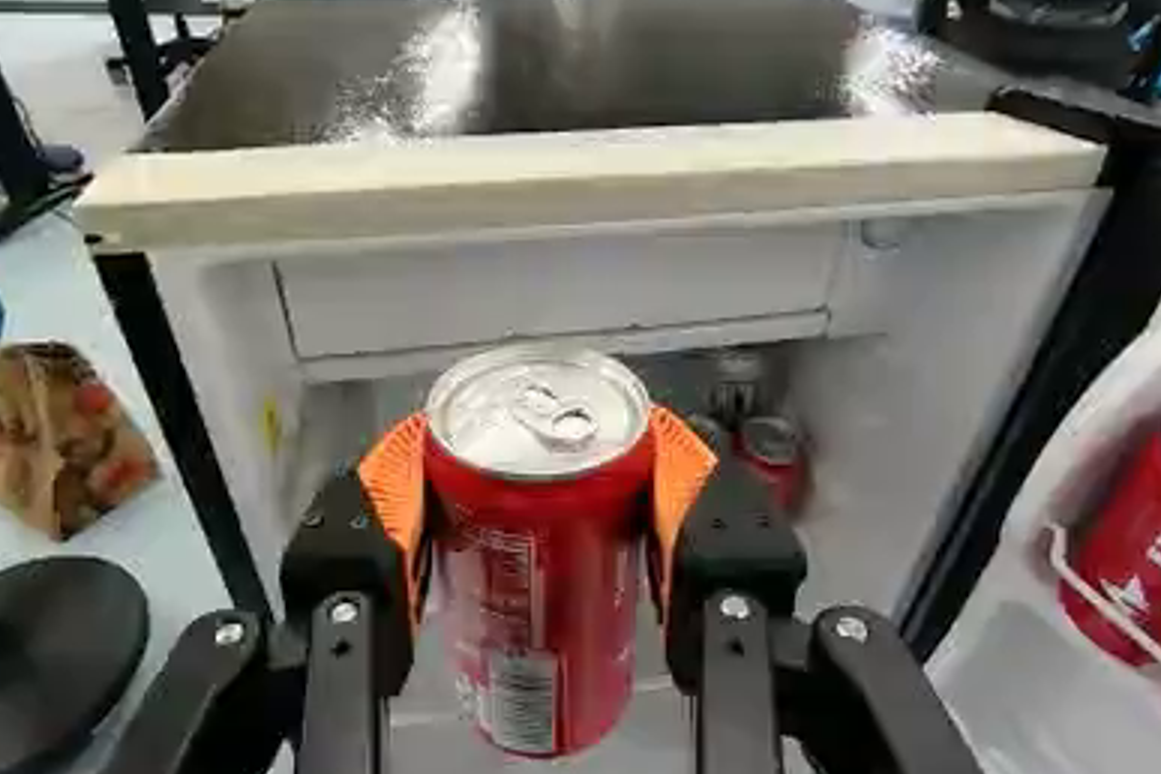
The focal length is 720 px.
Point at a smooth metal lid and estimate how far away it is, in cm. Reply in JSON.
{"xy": [526, 409], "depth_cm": 18.5}
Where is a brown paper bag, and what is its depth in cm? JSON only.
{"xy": [46, 439], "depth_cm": 103.8}
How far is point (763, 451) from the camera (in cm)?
55.7
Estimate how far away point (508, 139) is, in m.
0.314
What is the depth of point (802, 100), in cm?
36.4
